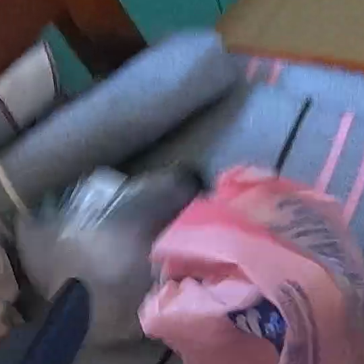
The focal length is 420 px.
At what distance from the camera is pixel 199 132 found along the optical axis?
0.624 ft

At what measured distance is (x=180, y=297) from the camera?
4.01 inches

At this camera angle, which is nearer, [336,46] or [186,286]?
[186,286]

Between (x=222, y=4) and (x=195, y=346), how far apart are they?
2.775 ft

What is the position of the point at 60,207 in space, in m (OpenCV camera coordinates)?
(-0.043, 0.009, 0.143)

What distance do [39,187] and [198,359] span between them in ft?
0.327

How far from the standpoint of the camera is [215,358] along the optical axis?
0.321 ft

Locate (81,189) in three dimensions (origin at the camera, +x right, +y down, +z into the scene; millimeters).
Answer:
(-36, 3, 146)

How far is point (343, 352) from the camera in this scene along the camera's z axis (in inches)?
3.50

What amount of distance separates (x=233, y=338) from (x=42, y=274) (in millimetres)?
72

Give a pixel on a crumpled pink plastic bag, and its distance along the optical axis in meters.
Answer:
[264,308], 0.091 meters

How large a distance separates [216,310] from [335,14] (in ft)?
2.747

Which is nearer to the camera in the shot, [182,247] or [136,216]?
[182,247]

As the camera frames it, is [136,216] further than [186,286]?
Yes

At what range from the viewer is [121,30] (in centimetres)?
24.0

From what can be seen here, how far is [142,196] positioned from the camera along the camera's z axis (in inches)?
5.39

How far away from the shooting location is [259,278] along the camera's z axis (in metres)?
0.092

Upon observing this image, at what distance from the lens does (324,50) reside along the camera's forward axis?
0.733 m
